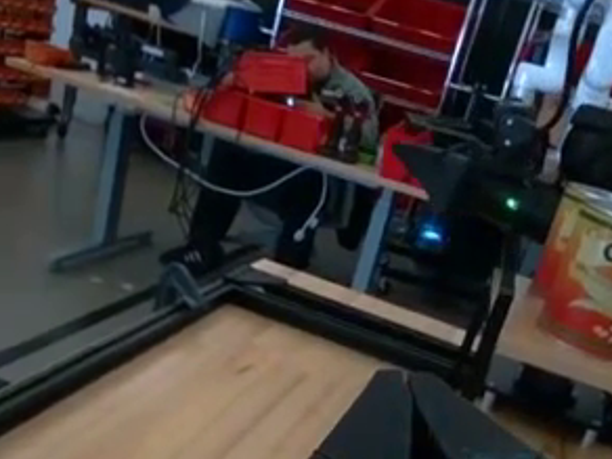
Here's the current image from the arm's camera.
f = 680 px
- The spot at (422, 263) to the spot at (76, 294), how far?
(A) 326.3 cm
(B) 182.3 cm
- B
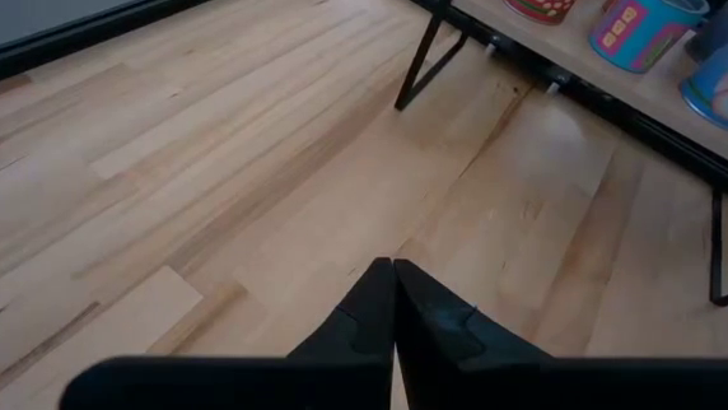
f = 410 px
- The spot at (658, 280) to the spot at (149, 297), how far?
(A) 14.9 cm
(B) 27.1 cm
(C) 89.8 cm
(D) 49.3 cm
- D
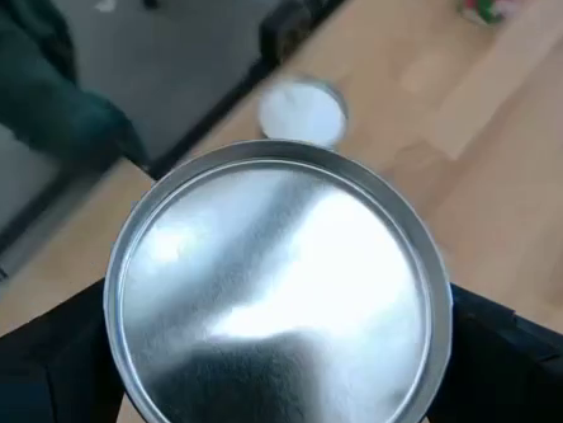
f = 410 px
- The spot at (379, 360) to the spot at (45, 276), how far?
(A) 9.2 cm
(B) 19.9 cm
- B
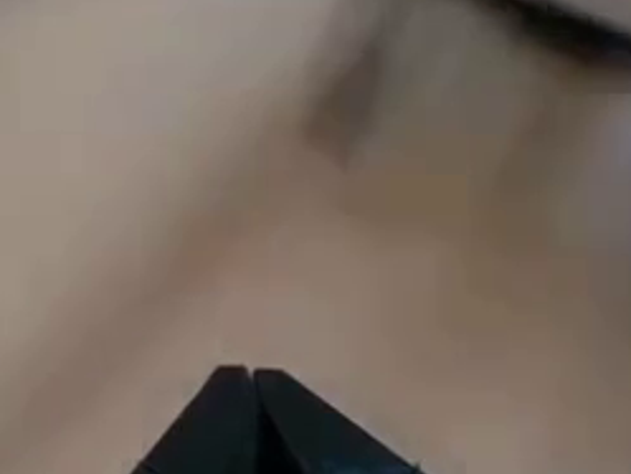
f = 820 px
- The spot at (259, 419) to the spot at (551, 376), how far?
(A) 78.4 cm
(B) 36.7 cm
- B
